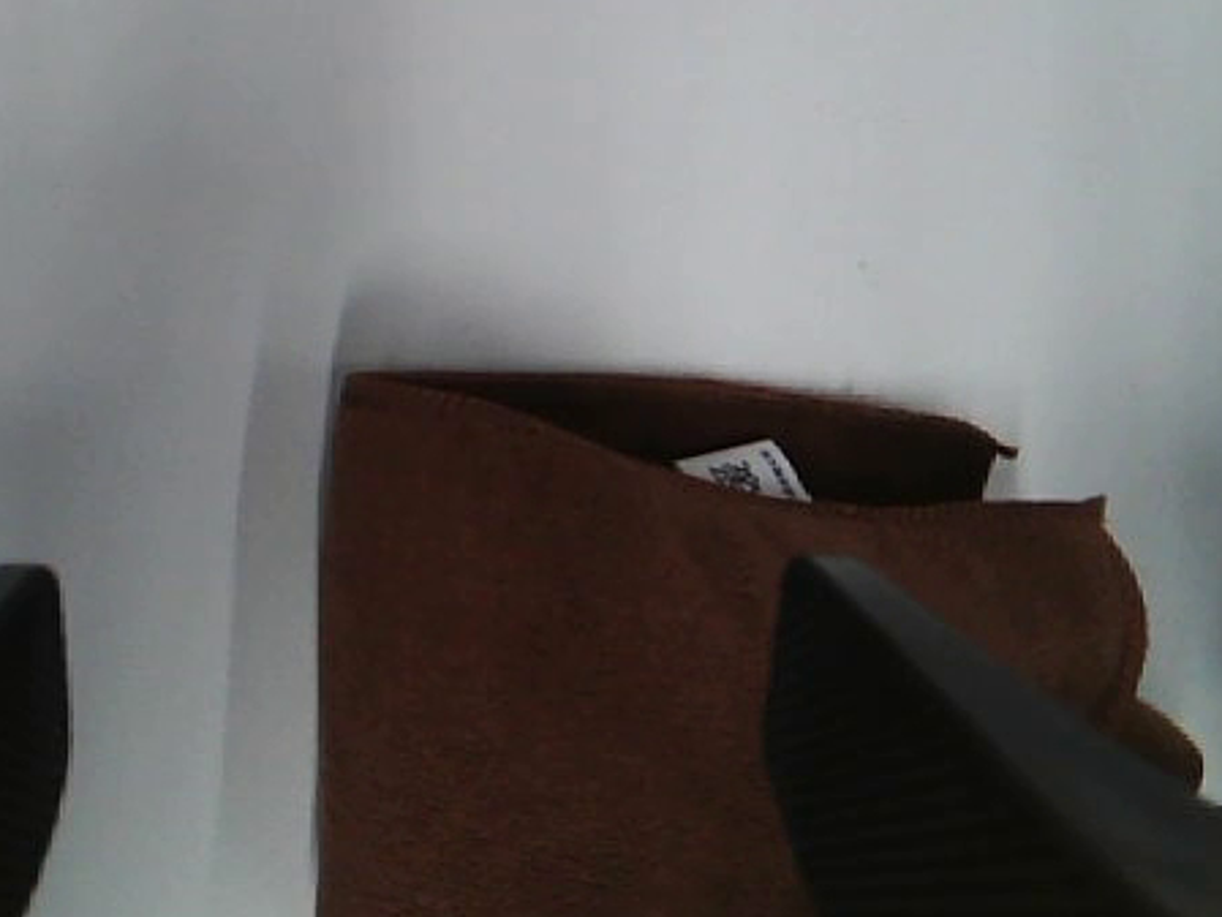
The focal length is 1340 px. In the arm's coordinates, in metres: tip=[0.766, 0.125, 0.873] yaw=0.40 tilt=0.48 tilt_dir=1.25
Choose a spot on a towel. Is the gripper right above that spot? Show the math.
Towel: at (640, 659)
Where the gripper would land: (158, 456)
Error right in the image: about 0.079 m
Error up in the image: about -0.033 m
Image right, in the arm's axes = (cos(yaw), sin(yaw)) = (cos(0.40), sin(0.40)) = (0.921, 0.389)
Image up, in the arm's axes = (-sin(yaw), cos(yaw)) = (-0.389, 0.921)
Move = error right * image right + error up * image up = 0.079 * (0.921, 0.389) + (-0.033) * (-0.389, 0.921) = (0.086, 0.000) m
Goal = tip + move = (0.766, 0.125) + (0.086, 0.000) = (0.852, 0.125) m
Distance to move = sqrt(0.086^2 + 0.000^2) = 0.086 m
Lined up (within 0.02 m)? 0.086 >= 0.02, so no
